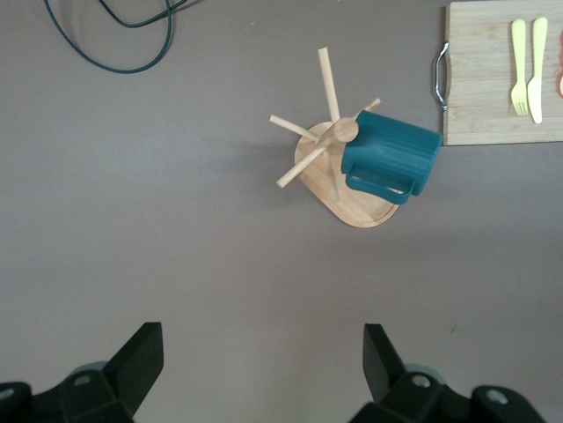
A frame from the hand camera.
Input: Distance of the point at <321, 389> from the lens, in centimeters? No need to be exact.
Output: ~69 cm
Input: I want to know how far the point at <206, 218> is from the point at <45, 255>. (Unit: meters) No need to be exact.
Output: ~0.32 m
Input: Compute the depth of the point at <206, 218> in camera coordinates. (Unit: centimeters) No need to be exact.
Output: ~64 cm
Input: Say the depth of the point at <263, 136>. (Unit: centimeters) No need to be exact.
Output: ~62 cm
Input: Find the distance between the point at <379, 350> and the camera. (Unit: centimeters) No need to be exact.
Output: ~13 cm
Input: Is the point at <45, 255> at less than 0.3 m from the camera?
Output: no
